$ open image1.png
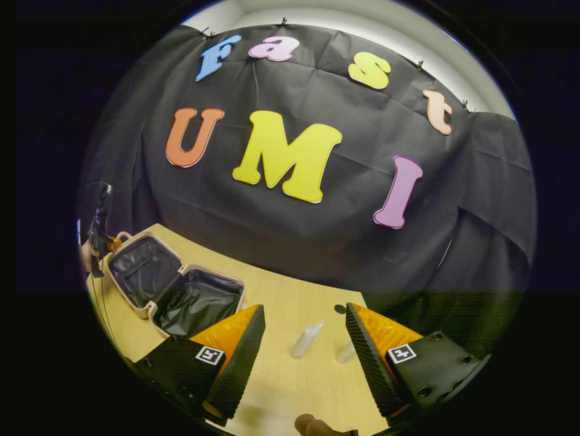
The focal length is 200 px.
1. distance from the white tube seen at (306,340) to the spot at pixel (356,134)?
758mm
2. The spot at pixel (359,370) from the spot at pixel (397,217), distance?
657mm
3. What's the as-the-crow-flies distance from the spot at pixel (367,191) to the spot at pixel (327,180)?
156mm
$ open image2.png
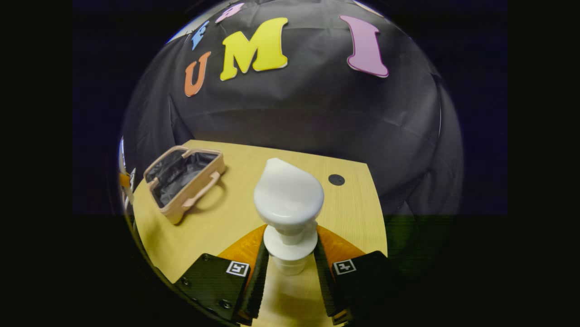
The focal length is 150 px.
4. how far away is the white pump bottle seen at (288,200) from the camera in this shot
77mm
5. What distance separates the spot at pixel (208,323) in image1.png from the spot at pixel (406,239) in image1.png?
829mm
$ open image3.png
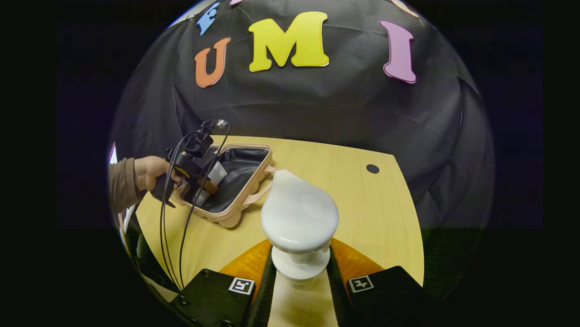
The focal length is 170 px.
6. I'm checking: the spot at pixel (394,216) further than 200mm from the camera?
yes
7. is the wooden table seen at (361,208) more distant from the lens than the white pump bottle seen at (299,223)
yes
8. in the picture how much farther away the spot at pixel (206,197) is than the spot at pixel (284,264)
338mm
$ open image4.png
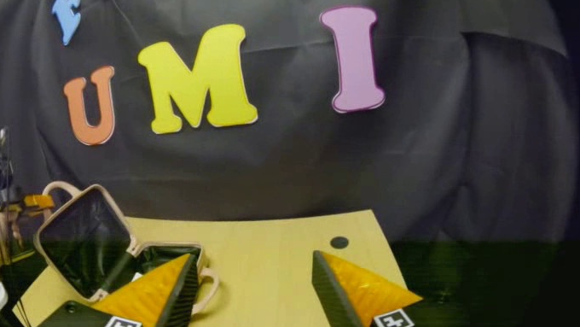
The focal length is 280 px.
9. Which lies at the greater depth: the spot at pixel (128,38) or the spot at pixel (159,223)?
the spot at pixel (159,223)
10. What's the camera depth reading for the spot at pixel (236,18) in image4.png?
662mm
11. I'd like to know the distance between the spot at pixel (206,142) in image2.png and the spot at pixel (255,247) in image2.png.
756mm
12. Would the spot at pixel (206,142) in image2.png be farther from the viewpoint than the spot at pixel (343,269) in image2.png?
yes
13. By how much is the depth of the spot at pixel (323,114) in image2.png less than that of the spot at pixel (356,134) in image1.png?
132mm
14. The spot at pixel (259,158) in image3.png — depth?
578mm
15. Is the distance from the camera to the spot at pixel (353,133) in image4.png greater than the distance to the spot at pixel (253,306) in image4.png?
yes
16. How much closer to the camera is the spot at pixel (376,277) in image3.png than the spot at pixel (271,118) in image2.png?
518mm
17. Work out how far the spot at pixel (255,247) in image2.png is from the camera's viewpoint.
101mm
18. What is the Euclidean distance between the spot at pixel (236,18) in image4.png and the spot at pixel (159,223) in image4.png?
797mm
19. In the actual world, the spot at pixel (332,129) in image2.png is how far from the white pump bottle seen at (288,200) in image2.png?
563mm
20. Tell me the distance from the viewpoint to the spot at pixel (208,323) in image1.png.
412mm
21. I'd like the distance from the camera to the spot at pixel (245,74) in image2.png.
455mm
